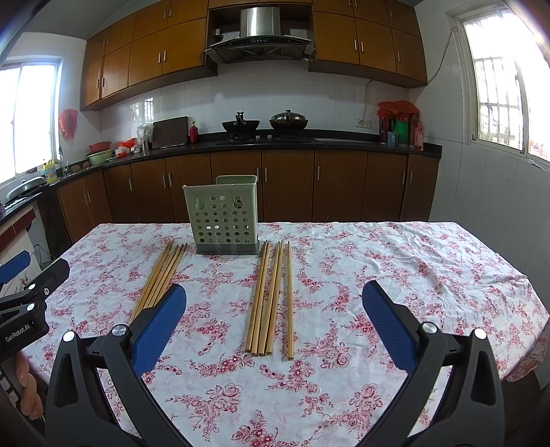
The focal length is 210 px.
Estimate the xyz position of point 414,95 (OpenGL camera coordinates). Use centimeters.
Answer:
(143.8, 132.2, -153.6)

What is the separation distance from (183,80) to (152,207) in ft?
4.191

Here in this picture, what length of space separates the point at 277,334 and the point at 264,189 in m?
1.363

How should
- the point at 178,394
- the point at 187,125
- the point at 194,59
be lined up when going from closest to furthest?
the point at 178,394, the point at 194,59, the point at 187,125

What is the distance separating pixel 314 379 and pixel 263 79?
213.9 centimetres

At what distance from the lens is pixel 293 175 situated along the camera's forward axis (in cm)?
149.9

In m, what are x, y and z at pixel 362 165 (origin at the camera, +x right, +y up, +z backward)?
(0.652, 0.434, -1.453)

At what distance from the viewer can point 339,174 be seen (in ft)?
4.882

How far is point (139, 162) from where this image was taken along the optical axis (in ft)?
4.724

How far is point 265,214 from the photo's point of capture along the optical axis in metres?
1.623

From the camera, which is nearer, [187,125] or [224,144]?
[224,144]

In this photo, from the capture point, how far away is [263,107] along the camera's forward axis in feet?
5.862

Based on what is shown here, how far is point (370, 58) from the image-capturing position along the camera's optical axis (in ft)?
4.091

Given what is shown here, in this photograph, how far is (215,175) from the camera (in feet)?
4.920

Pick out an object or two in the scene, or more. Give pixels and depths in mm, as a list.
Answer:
- floral tablecloth (395, 261): 375 mm

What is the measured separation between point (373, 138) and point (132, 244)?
2.158 metres

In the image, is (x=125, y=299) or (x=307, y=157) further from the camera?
(x=307, y=157)

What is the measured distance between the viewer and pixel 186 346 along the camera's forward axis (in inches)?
8.43
